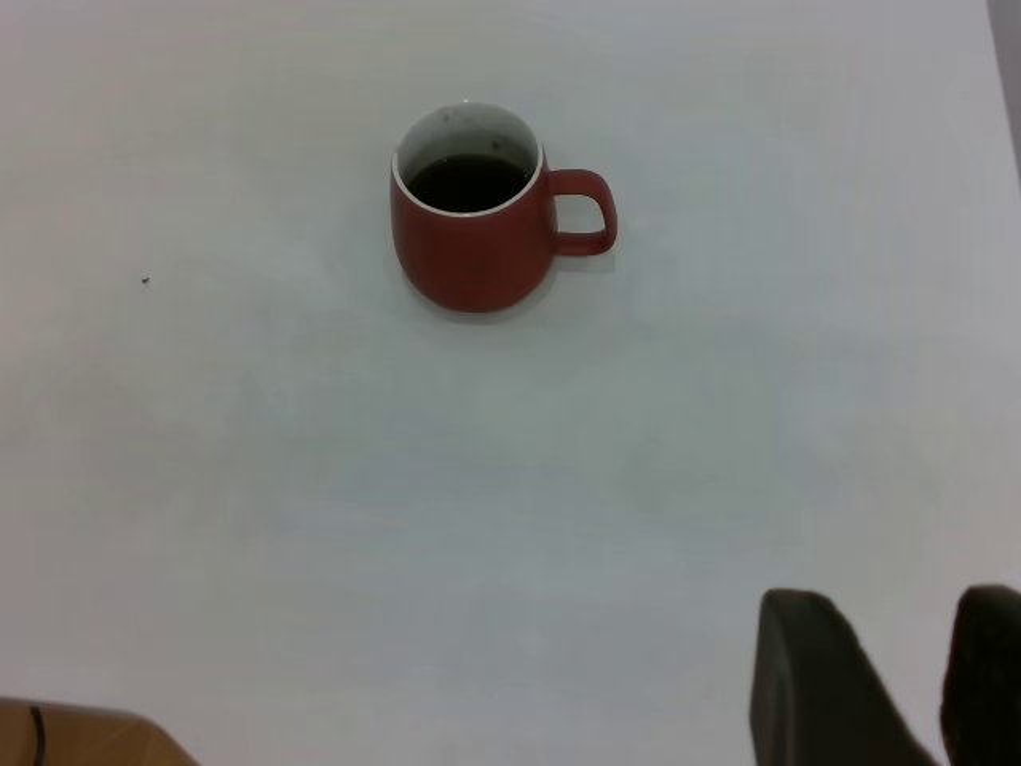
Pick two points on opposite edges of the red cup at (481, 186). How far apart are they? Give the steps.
Physical span: about 11.1 cm
Edge pixels: (438, 110), (538, 285)
Span in the image = sqrt((538 - 438)^2 + (285 - 110)^2) = 202 px
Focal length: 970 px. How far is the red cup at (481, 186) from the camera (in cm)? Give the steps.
Distance = focal length * physical span / span in the image = 970 * 11.1 / 202 = 53.3 cm
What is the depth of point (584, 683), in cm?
46.4
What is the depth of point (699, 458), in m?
0.522
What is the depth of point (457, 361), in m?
0.555
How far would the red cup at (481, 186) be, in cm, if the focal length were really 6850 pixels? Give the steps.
Distance = focal length * physical span / span in the image = 6850 * 11.1 / 202 = 376.4 cm
